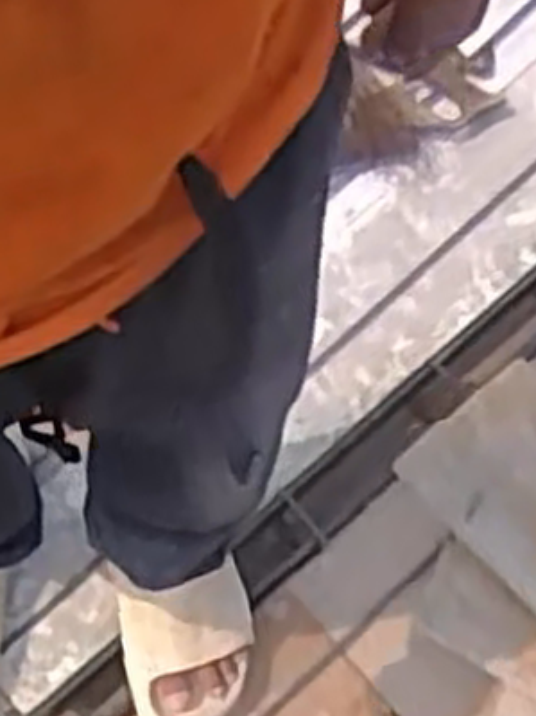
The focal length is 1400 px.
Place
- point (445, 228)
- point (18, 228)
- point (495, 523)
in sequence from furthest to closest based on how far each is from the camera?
point (445, 228) → point (495, 523) → point (18, 228)

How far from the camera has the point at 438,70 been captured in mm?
1667

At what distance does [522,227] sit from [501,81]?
174 mm

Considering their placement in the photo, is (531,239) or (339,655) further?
(531,239)

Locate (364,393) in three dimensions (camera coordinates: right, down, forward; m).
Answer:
(0.104, 0.040, 1.537)

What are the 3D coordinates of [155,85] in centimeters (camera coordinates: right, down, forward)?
(-3.1, -7.3, 39.4)

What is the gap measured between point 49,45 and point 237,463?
48.1 centimetres

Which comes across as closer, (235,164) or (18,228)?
(18,228)

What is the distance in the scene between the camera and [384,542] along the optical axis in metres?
1.47

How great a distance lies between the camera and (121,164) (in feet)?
1.42

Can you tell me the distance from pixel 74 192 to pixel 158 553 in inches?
33.84

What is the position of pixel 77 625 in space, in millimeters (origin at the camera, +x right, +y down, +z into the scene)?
(-191, 269, 1389)

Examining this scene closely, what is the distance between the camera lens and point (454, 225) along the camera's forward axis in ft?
5.36

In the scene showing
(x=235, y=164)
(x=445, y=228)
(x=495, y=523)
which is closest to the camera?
(x=235, y=164)

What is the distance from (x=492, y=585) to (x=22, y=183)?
1.06 metres

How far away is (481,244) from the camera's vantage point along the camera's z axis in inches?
63.99

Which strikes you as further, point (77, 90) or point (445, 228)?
point (445, 228)

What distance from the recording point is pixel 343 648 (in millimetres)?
1432

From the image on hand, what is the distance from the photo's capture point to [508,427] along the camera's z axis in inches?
54.82

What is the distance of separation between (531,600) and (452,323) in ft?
1.22

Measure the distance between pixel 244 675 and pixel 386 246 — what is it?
0.51 metres

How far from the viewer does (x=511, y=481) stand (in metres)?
1.36

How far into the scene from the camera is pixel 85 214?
1.484 feet
